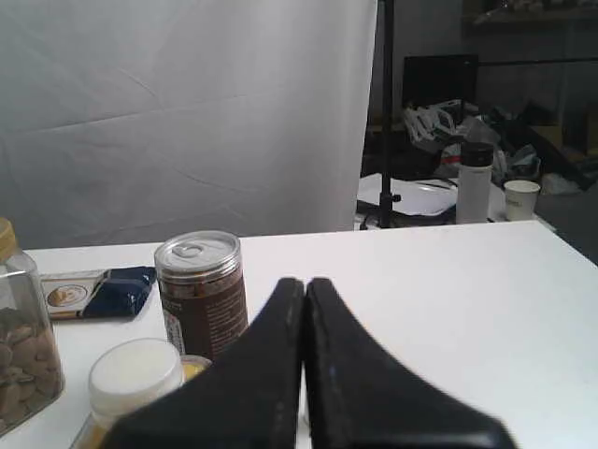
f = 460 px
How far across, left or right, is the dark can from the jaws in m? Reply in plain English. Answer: 0.079 m left, approximately.
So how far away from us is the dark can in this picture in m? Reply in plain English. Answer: Estimated at 0.378 m.
